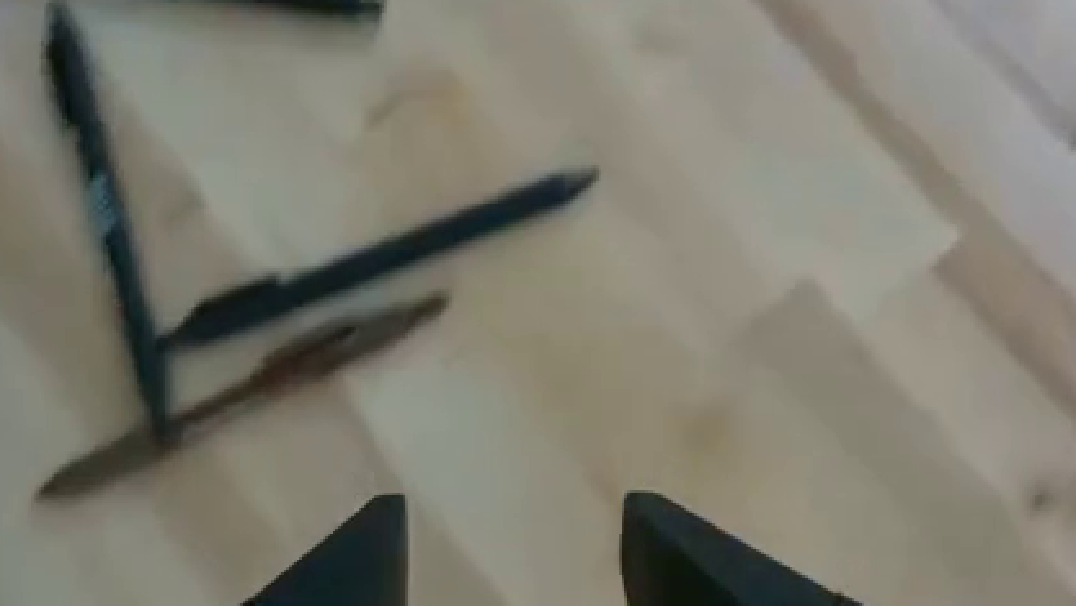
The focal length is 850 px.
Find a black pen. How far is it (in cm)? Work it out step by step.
Position in the image: (63, 42)
Edges: (52, 1), (159, 431)
Apparent size = sqrt((159 - 52)^2 + (431 - 1)^2) = 443 px
Physical size ≈ 15.2 cm
Distance from the camera = focal length * physical size / apparent size = 850 * 15.2 / 443 = 29.2 cm
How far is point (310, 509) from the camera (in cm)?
26.7
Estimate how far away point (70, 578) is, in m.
0.271
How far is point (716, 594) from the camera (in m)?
0.079
